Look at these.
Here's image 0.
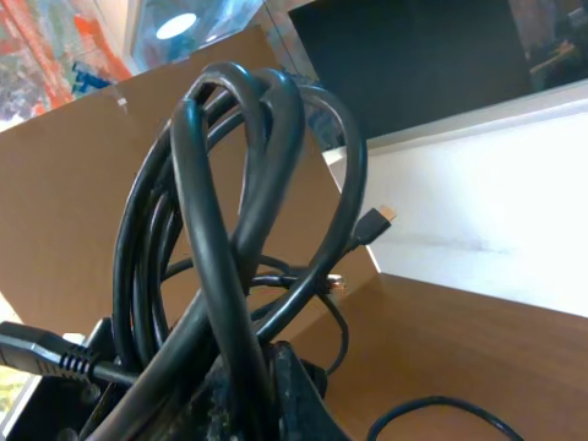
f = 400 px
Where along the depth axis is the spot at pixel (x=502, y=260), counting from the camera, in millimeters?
around 804mm
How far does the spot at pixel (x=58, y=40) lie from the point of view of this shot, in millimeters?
around 2130mm
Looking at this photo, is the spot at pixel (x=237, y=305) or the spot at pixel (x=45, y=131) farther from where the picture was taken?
the spot at pixel (x=45, y=131)
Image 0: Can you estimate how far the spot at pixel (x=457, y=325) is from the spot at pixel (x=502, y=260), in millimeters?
around 163mm
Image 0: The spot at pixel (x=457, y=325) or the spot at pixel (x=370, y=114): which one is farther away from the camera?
the spot at pixel (x=370, y=114)
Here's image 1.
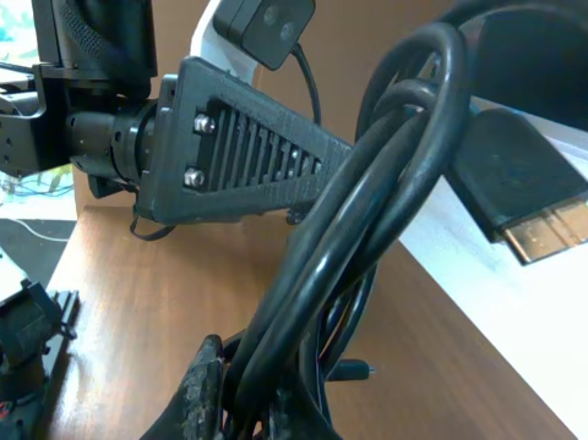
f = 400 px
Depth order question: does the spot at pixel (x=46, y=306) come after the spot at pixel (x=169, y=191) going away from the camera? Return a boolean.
true
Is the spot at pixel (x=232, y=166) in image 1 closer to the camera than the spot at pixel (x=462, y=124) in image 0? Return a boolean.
true
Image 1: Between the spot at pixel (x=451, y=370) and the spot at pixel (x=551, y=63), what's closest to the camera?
the spot at pixel (x=451, y=370)
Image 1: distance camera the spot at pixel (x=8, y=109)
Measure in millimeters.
around 235mm
